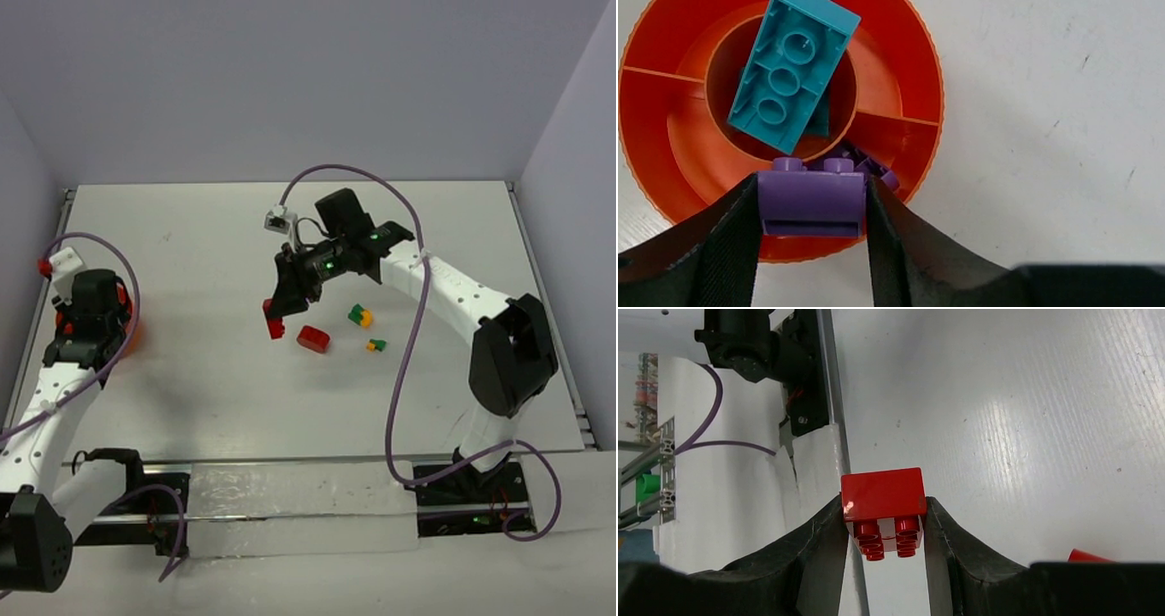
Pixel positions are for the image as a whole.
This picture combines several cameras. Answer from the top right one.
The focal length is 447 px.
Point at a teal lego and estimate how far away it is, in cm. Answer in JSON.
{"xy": [791, 68], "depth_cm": 16.9}
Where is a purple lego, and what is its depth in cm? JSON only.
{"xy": [809, 203], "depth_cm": 14.1}
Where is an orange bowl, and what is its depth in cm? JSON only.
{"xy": [651, 109], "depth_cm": 22.3}
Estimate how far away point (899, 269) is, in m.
0.073
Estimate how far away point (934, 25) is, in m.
0.314
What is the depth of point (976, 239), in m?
0.293
